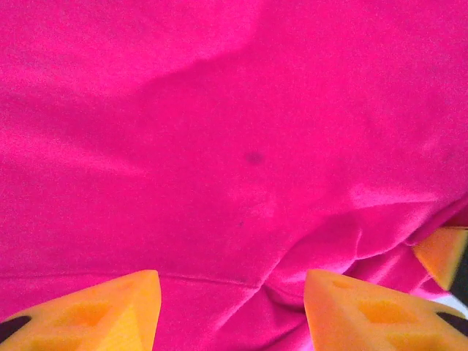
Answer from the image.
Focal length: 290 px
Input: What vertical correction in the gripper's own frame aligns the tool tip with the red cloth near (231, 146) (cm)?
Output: up by 2.1 centimeters
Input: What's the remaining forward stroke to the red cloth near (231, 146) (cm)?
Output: about 7.1 centimeters
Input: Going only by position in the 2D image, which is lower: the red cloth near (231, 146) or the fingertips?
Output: the fingertips
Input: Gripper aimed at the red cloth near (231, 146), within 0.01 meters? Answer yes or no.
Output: no
